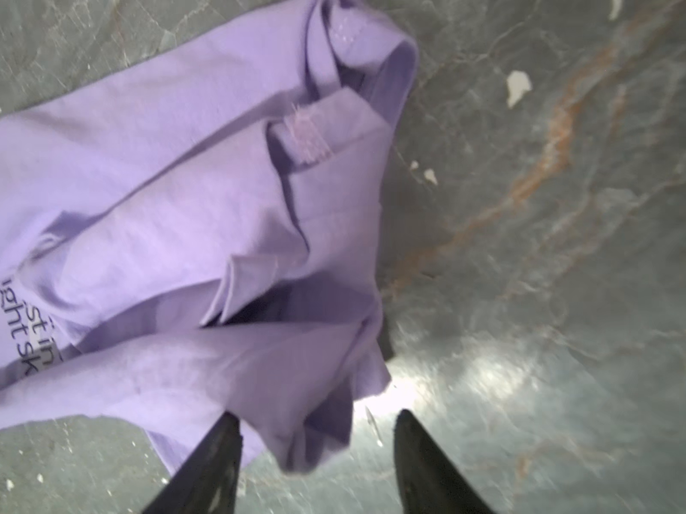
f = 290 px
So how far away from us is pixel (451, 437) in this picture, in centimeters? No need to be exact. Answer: Around 13 cm.
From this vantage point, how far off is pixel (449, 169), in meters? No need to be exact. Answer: 0.12 m from the camera.
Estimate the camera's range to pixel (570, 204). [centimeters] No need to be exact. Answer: Looks like 11 cm.
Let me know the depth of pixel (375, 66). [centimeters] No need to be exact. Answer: Somewhere near 10 cm.
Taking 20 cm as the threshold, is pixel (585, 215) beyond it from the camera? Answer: No
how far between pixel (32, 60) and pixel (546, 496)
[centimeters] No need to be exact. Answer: I get 34 cm.
